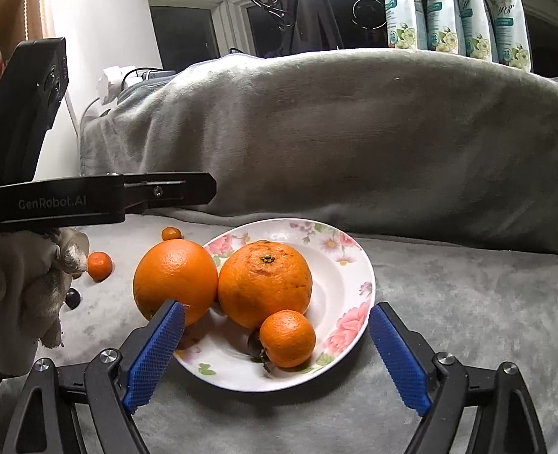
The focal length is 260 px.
So how far away from us is the spot at pixel (348, 331) in this picture? Use a full sentence. The z-distance from the camera to the spot at pixel (348, 331) is 15.9 cm.
Tell me how far into the scene the spot at pixel (286, 195) sits, measured from the camera. Use a full sentence. Seen from the camera, the spot at pixel (286, 195) lies at a depth of 29.9 cm.
What's the depth of the spot at pixel (136, 323) in this frame? Use a full sentence. The estimated depth of the spot at pixel (136, 323) from the camera is 22.4 cm.
closer one? the spot at pixel (311, 56) / the spot at pixel (353, 324)
Use a full sentence. Of the two, the spot at pixel (311, 56) and the spot at pixel (353, 324), the one nearest the camera is the spot at pixel (353, 324).
What's the z-distance of the spot at pixel (353, 329) from the camera? Use a full sentence. In this image, the depth of the spot at pixel (353, 329) is roughly 15.7 cm.
Distance between the spot at pixel (353, 324) and the spot at pixel (286, 195) please
Use a full sentence. The 3D distance between the spot at pixel (353, 324) and the spot at pixel (286, 195) comes to 17.7 cm.
